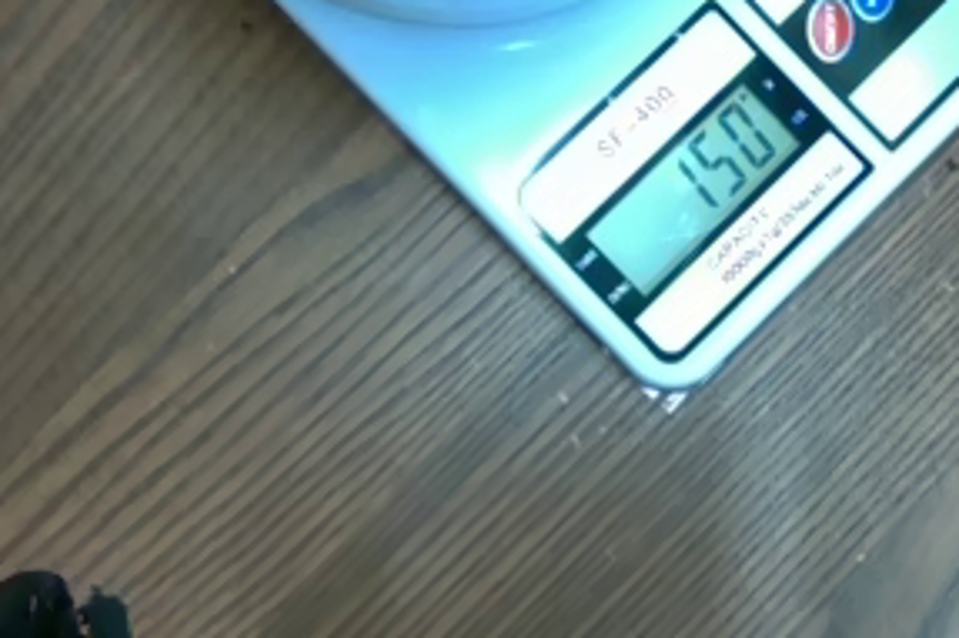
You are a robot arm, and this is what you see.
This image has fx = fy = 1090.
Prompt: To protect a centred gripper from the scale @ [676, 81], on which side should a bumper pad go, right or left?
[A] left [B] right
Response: B

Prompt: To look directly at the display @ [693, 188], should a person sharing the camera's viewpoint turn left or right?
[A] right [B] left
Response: A

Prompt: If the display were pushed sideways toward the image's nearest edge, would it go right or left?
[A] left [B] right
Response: B

